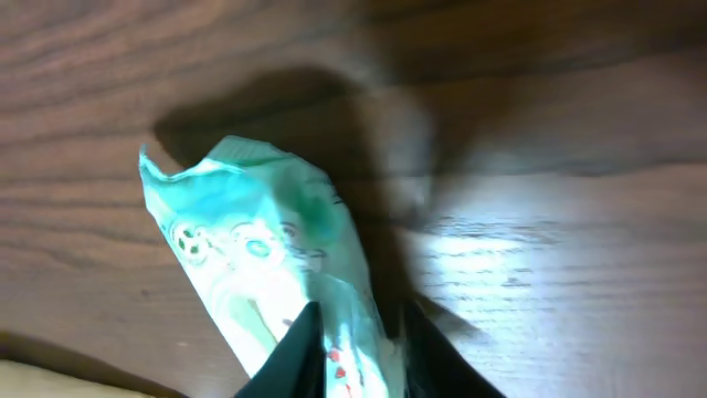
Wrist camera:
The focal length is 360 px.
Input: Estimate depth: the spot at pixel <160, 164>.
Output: About 12.5 cm from the camera.
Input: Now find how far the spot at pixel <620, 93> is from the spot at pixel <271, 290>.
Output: Roughly 9.7 cm.
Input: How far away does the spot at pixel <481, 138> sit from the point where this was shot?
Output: I'd say 9.0 cm.
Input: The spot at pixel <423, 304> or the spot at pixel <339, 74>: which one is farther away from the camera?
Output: It's the spot at pixel <423, 304>.
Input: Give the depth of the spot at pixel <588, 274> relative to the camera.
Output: The depth is 10.1 cm.
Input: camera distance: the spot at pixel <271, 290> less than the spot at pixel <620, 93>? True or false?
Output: false
